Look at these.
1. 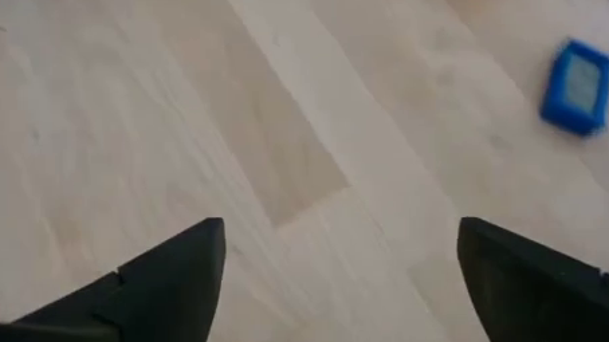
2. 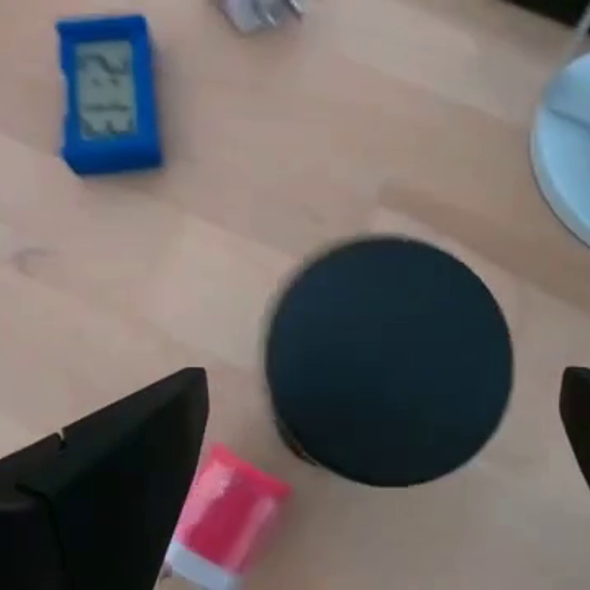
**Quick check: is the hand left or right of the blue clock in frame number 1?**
left

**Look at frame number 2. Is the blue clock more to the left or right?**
left

